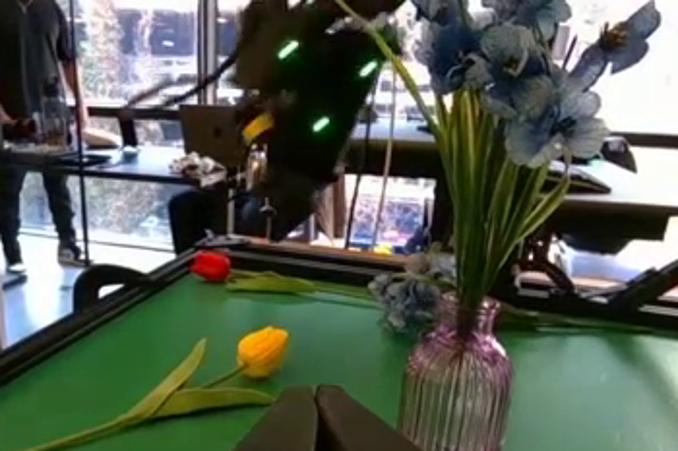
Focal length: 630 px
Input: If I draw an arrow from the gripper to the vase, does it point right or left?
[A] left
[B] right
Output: B
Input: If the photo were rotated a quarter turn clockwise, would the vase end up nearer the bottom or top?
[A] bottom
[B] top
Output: A
